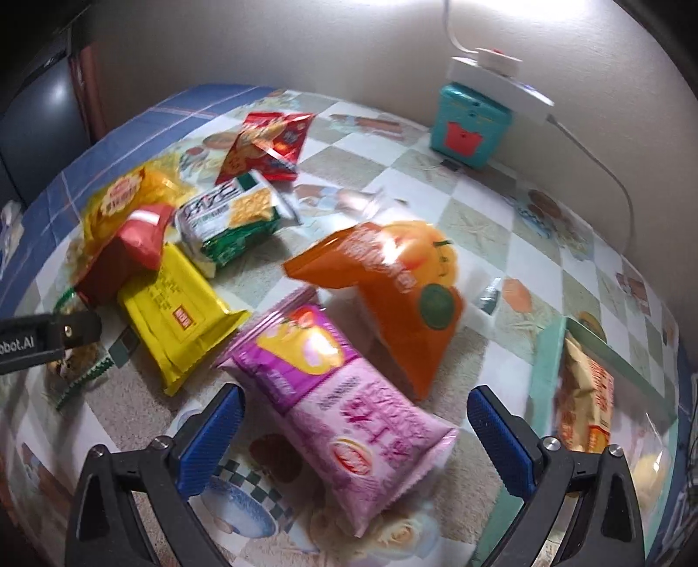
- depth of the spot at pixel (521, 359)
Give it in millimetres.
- I'd estimate 155 mm.
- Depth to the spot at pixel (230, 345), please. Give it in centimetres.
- 10.9 cm from the camera.
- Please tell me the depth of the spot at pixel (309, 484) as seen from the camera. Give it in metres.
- Its depth is about 0.108 m.
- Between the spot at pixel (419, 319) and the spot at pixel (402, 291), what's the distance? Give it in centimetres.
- About 1.4 cm, straight-line.
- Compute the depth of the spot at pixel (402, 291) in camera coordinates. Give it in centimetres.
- Looks like 11.4 cm.
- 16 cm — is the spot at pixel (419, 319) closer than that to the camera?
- Yes
